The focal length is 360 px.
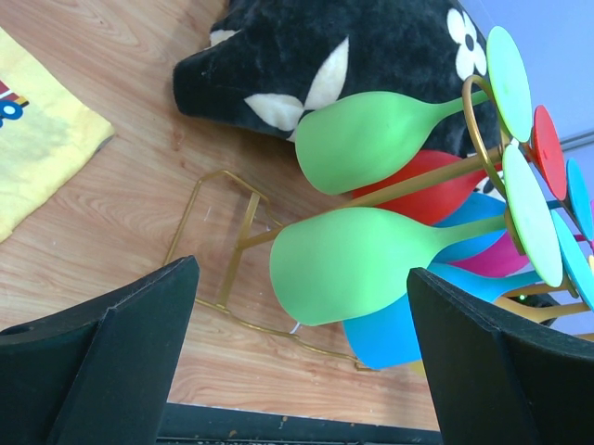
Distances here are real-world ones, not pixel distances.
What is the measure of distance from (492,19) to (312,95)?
49.9 cm

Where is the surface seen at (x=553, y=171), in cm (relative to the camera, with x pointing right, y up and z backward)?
(19.3, 4.2, -27.5)

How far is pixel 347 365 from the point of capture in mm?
555

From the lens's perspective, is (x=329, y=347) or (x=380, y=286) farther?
(x=329, y=347)

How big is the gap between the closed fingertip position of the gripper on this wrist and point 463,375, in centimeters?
7.2

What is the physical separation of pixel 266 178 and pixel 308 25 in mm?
209

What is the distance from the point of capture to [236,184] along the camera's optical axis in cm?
48.4

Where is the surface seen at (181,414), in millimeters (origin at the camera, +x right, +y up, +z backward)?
(-128, -199, -378)

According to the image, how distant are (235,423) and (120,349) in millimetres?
384

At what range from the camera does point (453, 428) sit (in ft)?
0.33

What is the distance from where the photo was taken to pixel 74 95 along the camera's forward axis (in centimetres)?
36.8

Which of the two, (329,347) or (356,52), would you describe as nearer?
(356,52)

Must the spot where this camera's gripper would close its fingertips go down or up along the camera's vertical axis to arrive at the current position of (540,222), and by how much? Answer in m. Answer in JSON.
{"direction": "up", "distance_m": 0.020}

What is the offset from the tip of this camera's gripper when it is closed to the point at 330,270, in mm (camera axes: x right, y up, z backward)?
(20, -11, -94)

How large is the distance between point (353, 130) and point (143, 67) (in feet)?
0.97

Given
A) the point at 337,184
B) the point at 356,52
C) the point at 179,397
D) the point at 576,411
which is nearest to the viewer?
the point at 576,411

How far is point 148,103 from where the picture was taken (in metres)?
0.42

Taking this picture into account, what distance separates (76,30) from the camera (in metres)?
0.38

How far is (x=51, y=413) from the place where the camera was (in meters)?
0.07

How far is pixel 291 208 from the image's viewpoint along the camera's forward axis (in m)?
0.55

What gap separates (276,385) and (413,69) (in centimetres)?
43.2

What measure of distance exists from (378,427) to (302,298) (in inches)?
17.01

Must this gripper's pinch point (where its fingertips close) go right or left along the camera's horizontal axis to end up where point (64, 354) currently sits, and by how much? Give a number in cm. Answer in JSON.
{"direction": "left", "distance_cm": 4.5}

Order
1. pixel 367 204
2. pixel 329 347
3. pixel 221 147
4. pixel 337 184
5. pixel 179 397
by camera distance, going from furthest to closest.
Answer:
pixel 329 347, pixel 221 147, pixel 179 397, pixel 337 184, pixel 367 204

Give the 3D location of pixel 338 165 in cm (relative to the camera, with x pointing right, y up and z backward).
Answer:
(2.9, 5.0, -30.0)

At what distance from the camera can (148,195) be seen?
400mm

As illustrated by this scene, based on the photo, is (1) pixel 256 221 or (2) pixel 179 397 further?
(1) pixel 256 221
